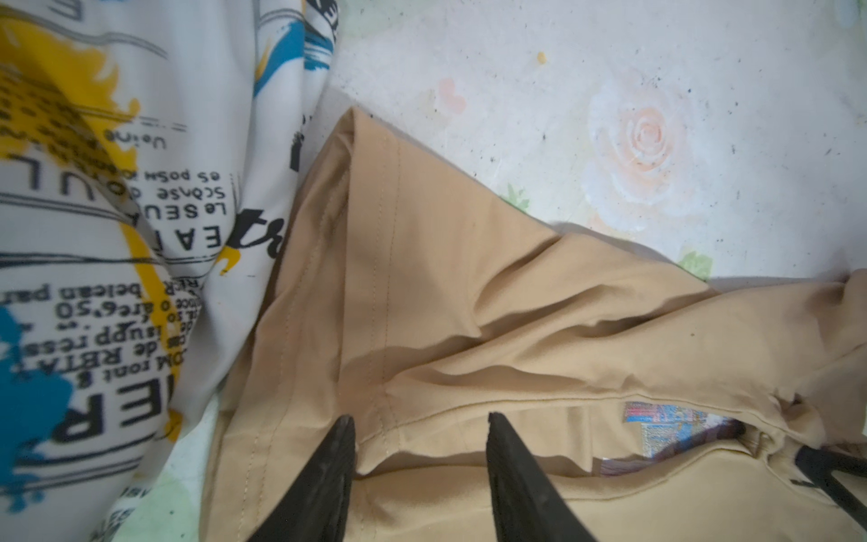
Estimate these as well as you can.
The printed garment at (158,100) sits, compared with the tan cloth at (440,315), to the left in the photo.
Pushing the tan cloth at (440,315) to the printed garment at (158,100) moves it, in depth from the camera, closer
Looking at the image, the printed garment at (158,100) is positioned relative to the tan cloth at (440,315) in this vertical direction: up.
